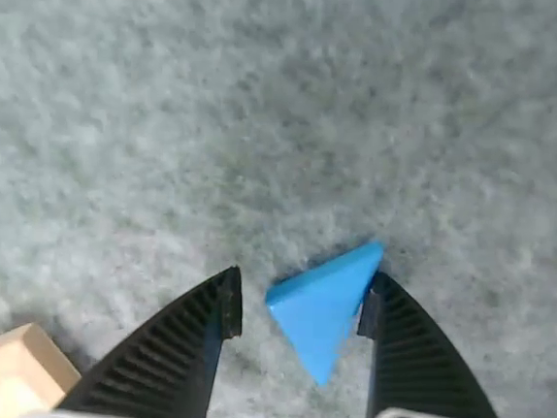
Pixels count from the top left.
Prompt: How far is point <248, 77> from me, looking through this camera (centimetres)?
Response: Approximately 10.5 centimetres.

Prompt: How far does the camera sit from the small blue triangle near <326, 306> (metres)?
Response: Approximately 0.119 metres.

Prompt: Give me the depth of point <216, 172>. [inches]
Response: Approximately 4.5 inches.

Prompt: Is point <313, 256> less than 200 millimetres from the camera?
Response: Yes.

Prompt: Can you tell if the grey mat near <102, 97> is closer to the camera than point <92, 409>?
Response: No.

